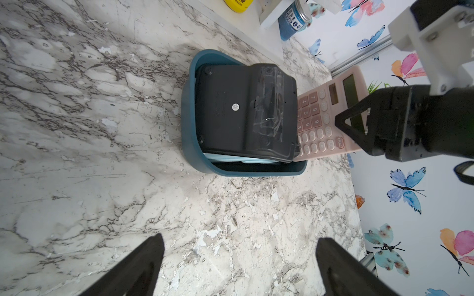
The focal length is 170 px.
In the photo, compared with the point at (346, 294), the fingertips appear higher.
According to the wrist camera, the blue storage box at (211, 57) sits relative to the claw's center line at 0.093 meters up.
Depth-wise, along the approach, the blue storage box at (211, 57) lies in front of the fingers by 0.194 meters.
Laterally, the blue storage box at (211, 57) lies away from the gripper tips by 0.038 meters to the left.
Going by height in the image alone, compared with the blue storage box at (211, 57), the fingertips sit lower.
